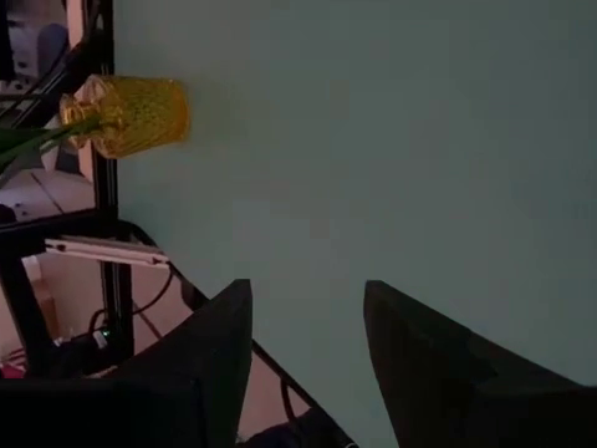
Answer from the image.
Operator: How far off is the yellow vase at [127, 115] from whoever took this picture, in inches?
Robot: About 12.8 inches.
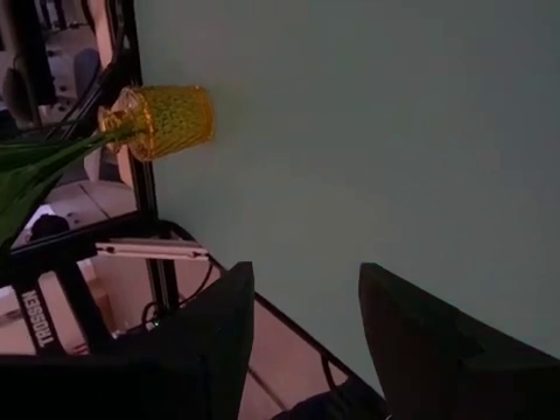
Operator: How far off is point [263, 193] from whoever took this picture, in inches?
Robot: About 13.9 inches.
